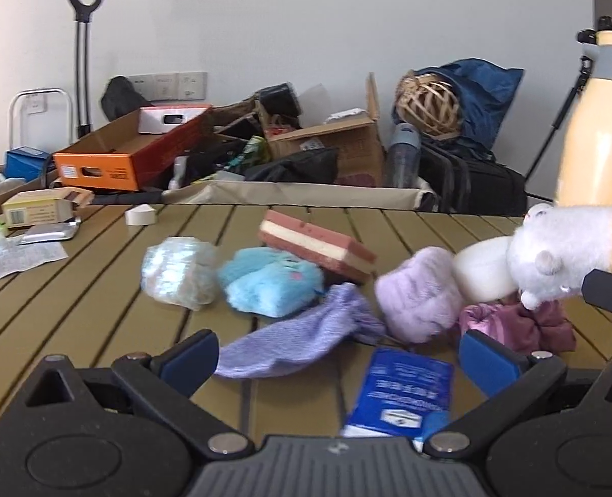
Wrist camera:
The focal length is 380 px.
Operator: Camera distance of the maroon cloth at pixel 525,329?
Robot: about 23.0cm
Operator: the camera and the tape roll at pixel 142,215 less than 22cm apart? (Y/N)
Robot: N
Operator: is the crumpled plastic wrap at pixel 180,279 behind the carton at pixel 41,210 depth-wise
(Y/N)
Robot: N
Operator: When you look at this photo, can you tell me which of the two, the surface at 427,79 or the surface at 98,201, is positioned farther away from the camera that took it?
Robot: the surface at 427,79
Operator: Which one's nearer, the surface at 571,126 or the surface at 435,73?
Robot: the surface at 571,126
